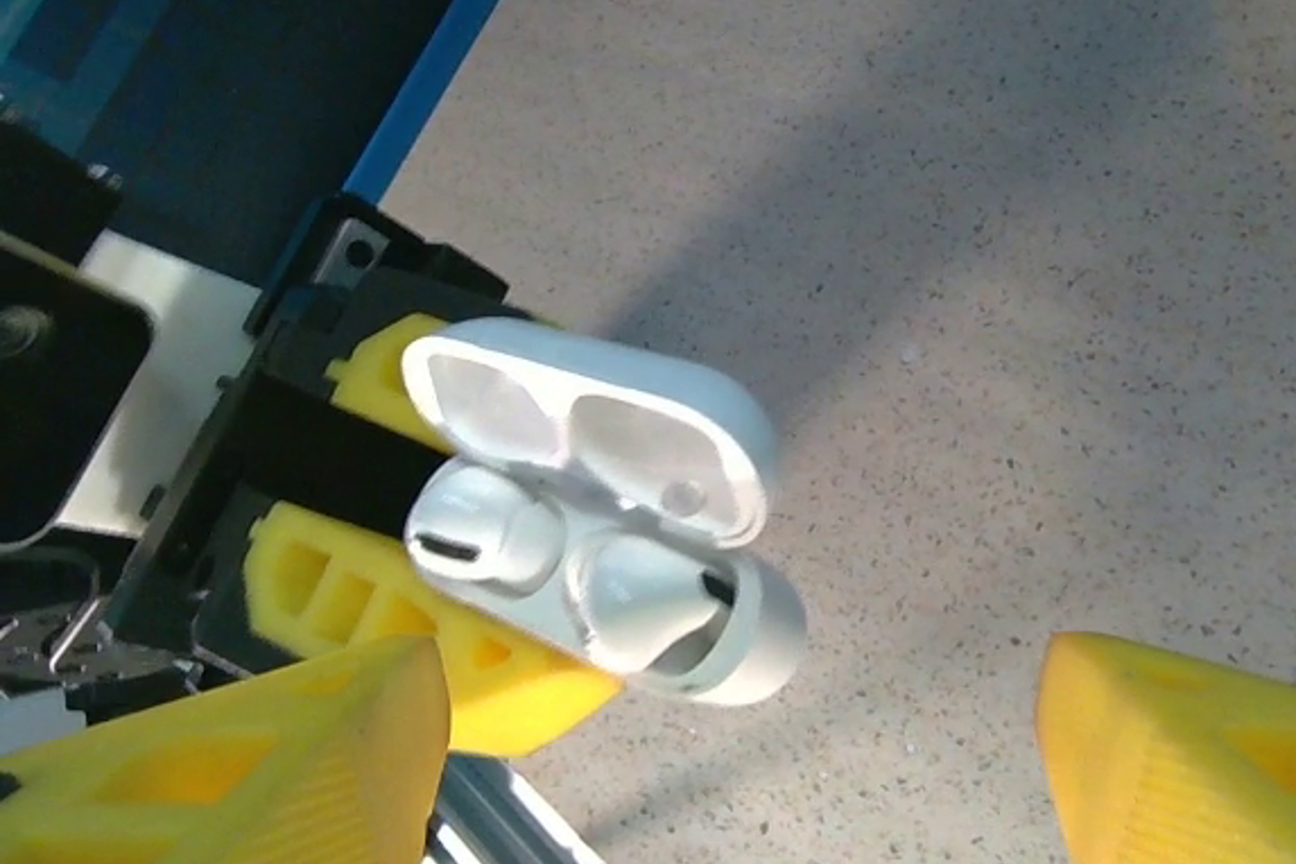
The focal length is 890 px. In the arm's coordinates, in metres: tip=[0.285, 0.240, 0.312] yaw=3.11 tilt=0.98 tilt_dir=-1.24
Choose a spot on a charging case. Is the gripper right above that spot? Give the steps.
Charging case: at (595, 510)
Going straight down, the gripper lands at: (1109, 729)
Gap right in the picture ≈ -0.026 m
Gap up in the picture ≈ 0.023 m
Picture right, in the arm's axes = (cos(yaw), sin(yaw)) = (cos(3.11), sin(3.11)) = (-1.000, 0.032)
Picture up, in the arm's axes = (-sin(yaw), cos(yaw)) = (-0.032, -1.000)
Move = gap right × picture right + gap up × picture up = -0.026 × (-1.000, 0.032) + 0.023 × (-0.032, -1.000) = (0.025, -0.024) m
Goal = tip + move = (0.285, 0.240) + (0.025, -0.024) = (0.310, 0.216) m
Length of the move = √(0.025² + (-0.024)²) = 0.035 m
Lined up (within 0.02 m)? 0.035 ≥ 0.02, so no
